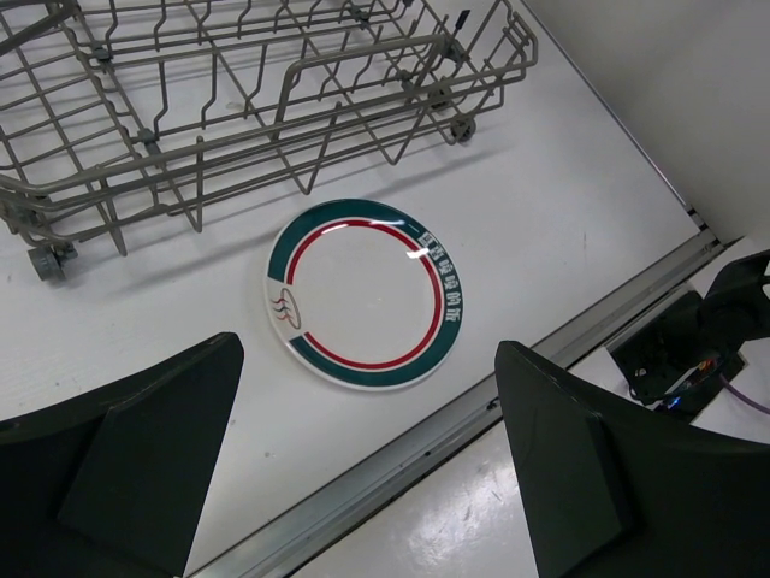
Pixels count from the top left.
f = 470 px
Swinging the camera right or left would put the dish rack near <146, 108> closer to the centre of view. Which is it? Answer: left
Would someone who claims the dish rack near <146, 108> lies right of the image centre be mistaken? Answer: yes
